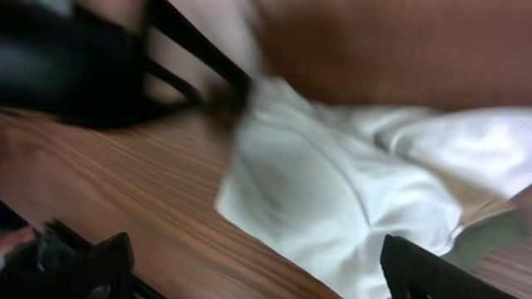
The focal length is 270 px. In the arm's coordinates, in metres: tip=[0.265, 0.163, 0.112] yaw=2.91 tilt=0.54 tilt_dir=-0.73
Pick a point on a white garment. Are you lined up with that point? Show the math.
White garment: pixel (347, 175)
Spot straight below the gripper: (340, 170)
Error right in the image ≈ 0.006 m
Error up in the image ≈ -0.003 m
Image right, in the arm's axes = (cos(yaw), sin(yaw)) = (cos(2.91), sin(2.91)) = (-0.973, 0.230)
Image up, in the arm's axes = (-sin(yaw), cos(yaw)) = (-0.230, -0.973)
Move = error right · image right + error up · image up = 0.006 · (-0.973, 0.230) + (-0.003) · (-0.230, -0.973) = (-0.005, 0.004) m
New position = tip + move = (0.265, 0.163) + (-0.005, 0.004) = (0.260, 0.167) m
Distance to move = √((-0.005)² + 0.004²) = 0.006 m
Lined up (within 0.02 m)? 0.006 < 0.02, so yes
